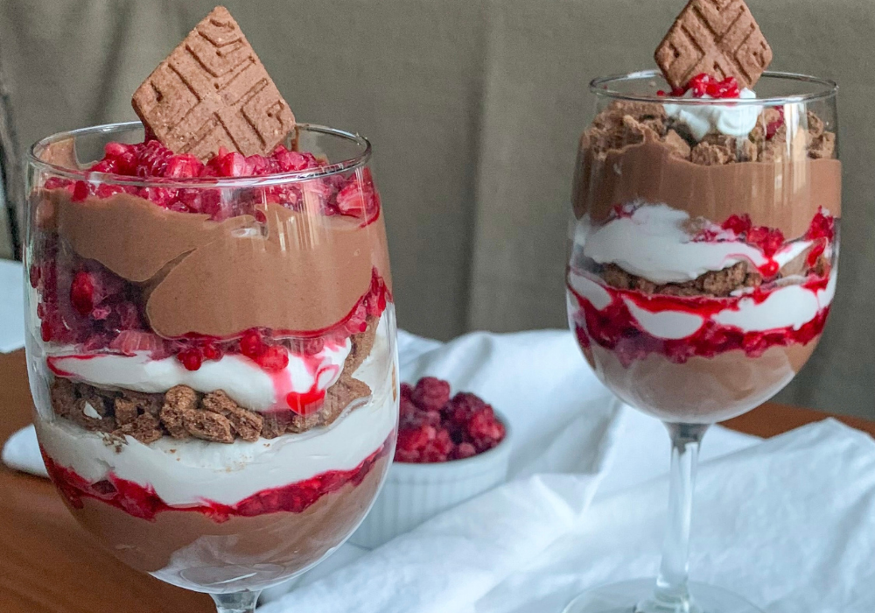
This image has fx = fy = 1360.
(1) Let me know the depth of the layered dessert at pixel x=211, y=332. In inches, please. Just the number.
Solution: 11.1
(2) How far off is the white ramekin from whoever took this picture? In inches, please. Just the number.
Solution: 17.9
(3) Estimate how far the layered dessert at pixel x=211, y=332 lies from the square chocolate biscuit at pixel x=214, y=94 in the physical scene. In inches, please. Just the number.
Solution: 2.8
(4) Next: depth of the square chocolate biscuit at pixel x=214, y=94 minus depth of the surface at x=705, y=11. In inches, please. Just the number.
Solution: -2.9
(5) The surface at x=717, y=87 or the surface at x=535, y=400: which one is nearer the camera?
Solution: surface at x=717, y=87
